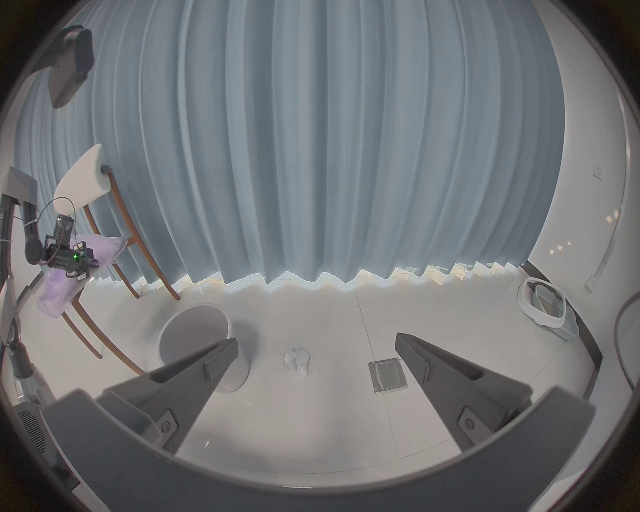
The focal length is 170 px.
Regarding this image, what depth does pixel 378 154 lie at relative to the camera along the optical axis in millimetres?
568

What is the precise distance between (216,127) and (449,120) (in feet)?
2.85

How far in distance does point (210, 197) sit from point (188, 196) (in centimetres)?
15.8

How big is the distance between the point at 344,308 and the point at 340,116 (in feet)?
2.49

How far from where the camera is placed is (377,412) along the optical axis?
40.3cm

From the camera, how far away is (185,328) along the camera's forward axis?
17.40 inches

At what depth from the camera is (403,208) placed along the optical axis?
659mm

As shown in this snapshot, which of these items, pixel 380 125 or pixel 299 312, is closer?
pixel 380 125

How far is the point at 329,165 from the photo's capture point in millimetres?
600

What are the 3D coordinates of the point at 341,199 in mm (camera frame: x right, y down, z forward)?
(87, -226, 662)

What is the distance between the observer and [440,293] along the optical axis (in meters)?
0.80

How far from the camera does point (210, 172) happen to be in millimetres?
554

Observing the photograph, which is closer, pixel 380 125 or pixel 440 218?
pixel 380 125

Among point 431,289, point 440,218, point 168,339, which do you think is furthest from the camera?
point 431,289

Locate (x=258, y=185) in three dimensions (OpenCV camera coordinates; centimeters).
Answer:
(-22.5, -26.0, 58.5)

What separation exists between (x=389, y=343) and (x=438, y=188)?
663 mm

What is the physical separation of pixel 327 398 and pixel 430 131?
3.239 feet

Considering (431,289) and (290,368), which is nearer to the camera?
(290,368)

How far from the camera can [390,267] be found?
0.83 metres

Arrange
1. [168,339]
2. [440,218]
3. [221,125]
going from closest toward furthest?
1. [168,339]
2. [221,125]
3. [440,218]

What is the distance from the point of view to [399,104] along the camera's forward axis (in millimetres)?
452

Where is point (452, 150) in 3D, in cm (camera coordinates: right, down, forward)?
(51.9, -41.5, 50.7)

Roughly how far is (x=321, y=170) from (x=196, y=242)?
26.80 inches
